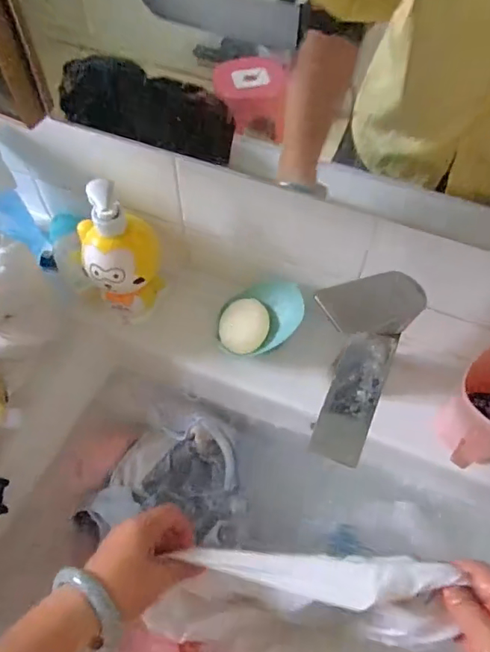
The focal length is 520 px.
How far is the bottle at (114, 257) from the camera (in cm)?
54.0
